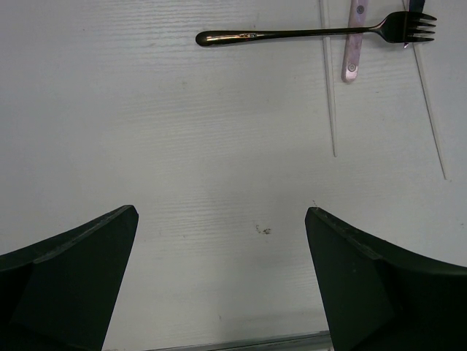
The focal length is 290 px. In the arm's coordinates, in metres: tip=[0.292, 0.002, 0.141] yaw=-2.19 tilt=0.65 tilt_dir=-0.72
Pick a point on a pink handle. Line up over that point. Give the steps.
Pink handle: pixel (354, 43)
Spot straight below the gripper: (215, 167)
Gap right in the image ≈ 0.122 m
Gap up in the image ≈ 0.110 m
Image right, in the arm's axes = (cos(yaw), sin(yaw)) = (cos(-2.19), sin(-2.19)) = (-0.580, -0.814)
Image up, in the arm's axes = (-sin(yaw), cos(yaw)) = (0.814, -0.580)
Move = gap right × image right + gap up × image up = 0.122 × (-0.580, -0.814) + 0.110 × (0.814, -0.580) = (0.019, -0.163) m
New position = tip + move = (0.292, 0.002) + (0.019, -0.163) = (0.311, -0.161) m
Length of the move = √(0.019² + (-0.163)²) = 0.164 m
Lined up already (within 0.02 m)? 0.164 ≥ 0.02, so no
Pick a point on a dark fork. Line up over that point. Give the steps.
Dark fork: pixel (313, 34)
Spot straight below the gripper: (215, 167)
Gap right in the image ≈ 0.084 m
Gap up in the image ≈ 0.116 m
Image right, in the arm's axes = (cos(yaw), sin(yaw)) = (cos(-2.19), sin(-2.19)) = (-0.580, -0.814)
Image up, in the arm's axes = (-sin(yaw), cos(yaw)) = (0.814, -0.580)
Move = gap right × image right + gap up × image up = 0.084 × (-0.580, -0.814) + 0.116 × (0.814, -0.580) = (0.046, -0.136) m
New position = tip + move = (0.292, 0.002) + (0.046, -0.136) = (0.338, -0.134) m
Length of the move = √(0.046² + (-0.136)²) = 0.144 m
Lined up already (within 0.02 m)? 0.144 ≥ 0.02, so no
